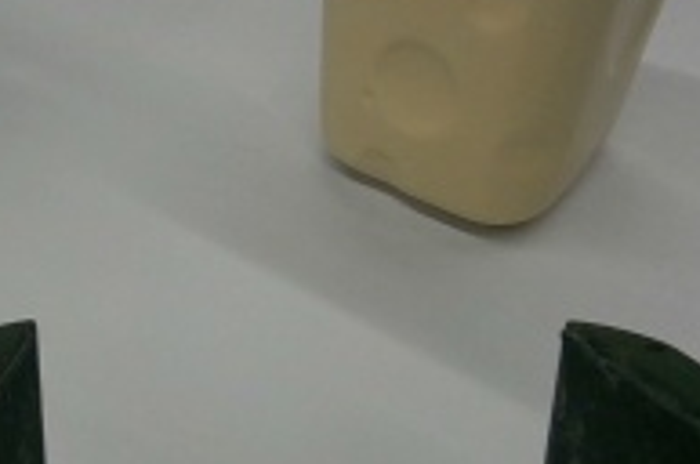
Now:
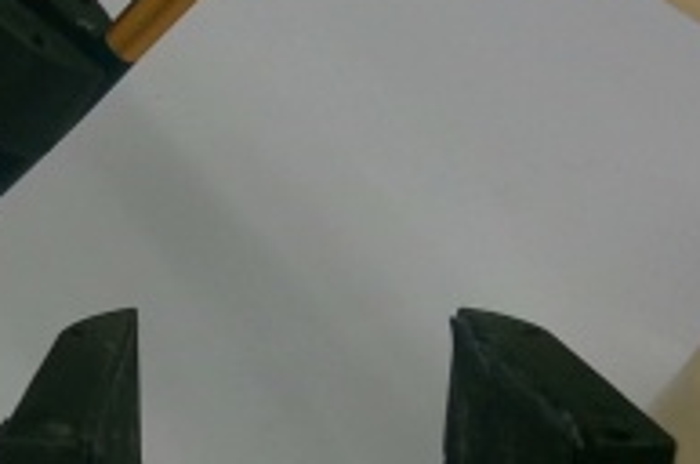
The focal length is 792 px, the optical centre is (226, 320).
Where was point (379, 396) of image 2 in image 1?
[123, 148]
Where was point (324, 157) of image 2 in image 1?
[40, 17]
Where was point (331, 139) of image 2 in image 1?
[44, 4]
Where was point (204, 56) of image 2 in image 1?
out of view
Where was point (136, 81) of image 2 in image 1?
out of view
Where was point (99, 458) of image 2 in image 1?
on the gripper
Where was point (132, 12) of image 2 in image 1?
moved
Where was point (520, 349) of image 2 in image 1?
on the gripper
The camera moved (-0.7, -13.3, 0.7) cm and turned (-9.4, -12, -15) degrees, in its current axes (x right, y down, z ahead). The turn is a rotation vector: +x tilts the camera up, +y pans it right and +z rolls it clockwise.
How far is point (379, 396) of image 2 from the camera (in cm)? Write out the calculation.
Same point in image 1: (123, 148)
Lens distortion: small
With the camera's turn undone = (123, 148) rotated by (9.4, 12, 15) degrees = (355, 6)
Disparity in y = 6 - 396 = -390 px
Pixels from centre = 6 - 320 = -314 px
Depth = (focal length * move down - pixels from centre * move ahead) / disparity = (792 * (-13.3) - (-314) * 0.7) / (-390) = (-10533.6 - (-219.8)) / (-390) = -10313.8 / (-390) = 26.4 cm
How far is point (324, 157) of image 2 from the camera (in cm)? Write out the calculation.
Same point in image 1: (40, 17)
Lens distortion: small
With the camera's turn undone = (40, 17) rotated by (9.4, 12, 15) degrees = (307, -155)
Disparity in y = -155 - 157 = -312 px
Pixels from centre = -155 - 320 = -475 px
Depth = (focal length * move down - pixels from centre * move ahead) / disparity = (792 * (-13.3) - (-475) * 0.7) / (-312) = (-10533.6 - (-332.5)) / (-312) = -10201.1 / (-312) = 32.7 cm
